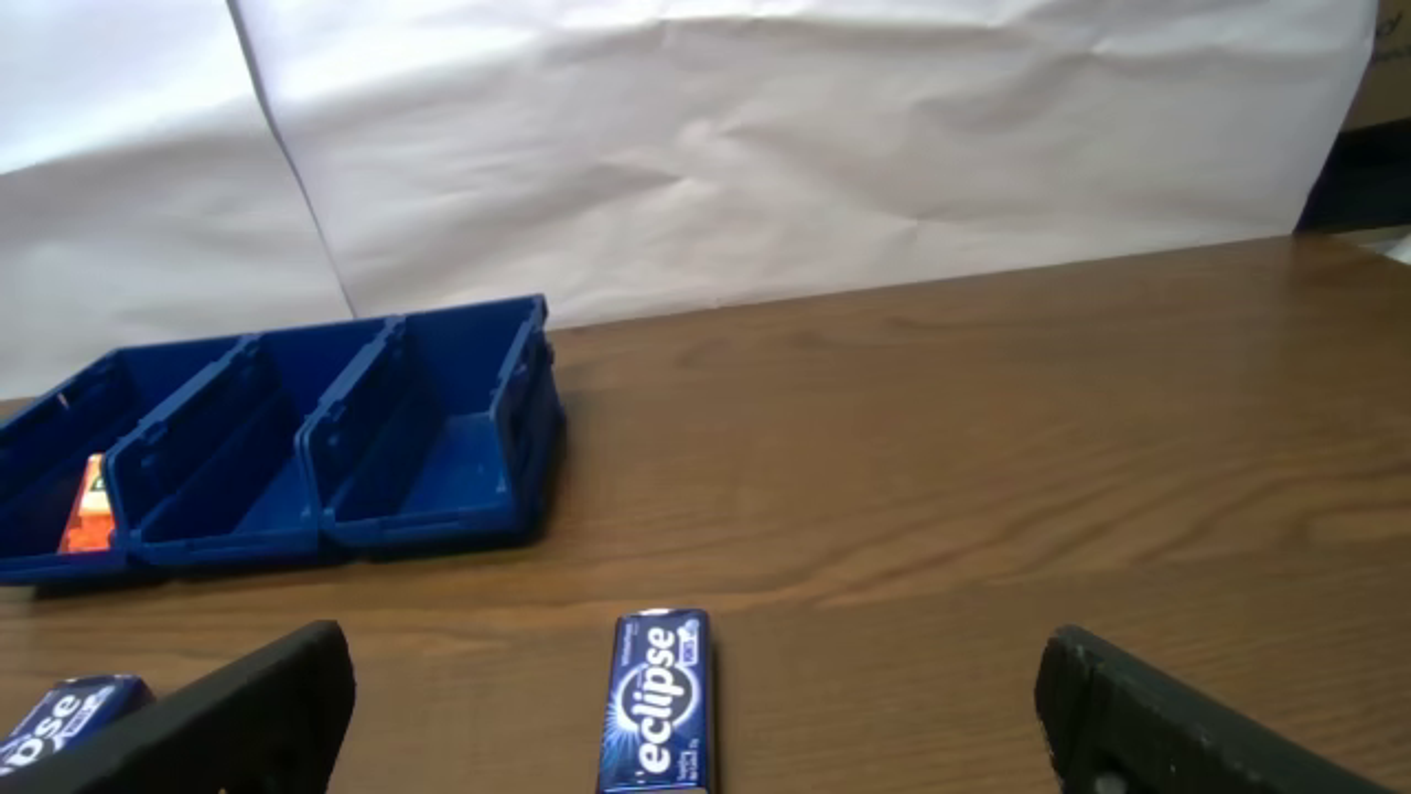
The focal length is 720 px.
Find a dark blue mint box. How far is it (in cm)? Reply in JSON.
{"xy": [658, 726], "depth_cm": 25.7}
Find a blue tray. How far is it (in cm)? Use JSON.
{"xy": [320, 442], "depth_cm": 35.8}
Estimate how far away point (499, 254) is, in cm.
59.1
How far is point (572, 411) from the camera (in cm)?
50.6
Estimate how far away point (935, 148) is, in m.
0.564
